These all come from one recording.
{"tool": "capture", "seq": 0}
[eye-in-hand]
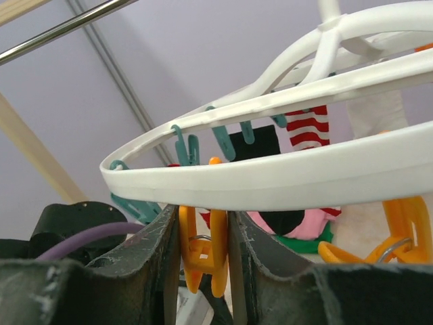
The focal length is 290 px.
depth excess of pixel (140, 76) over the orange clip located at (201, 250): 74.3 centimeters
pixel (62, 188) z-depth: 38.0 centimeters
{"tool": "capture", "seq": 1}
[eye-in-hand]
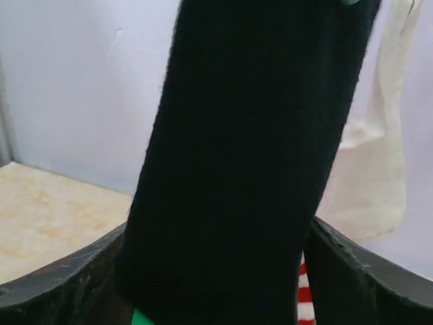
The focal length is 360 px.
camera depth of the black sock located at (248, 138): 9.1 centimeters
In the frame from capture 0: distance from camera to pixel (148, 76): 86.4 centimeters
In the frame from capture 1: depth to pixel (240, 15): 8.5 centimeters
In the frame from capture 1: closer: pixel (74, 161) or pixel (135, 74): Pixel (135, 74)
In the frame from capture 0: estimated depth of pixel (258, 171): 10.5 centimeters
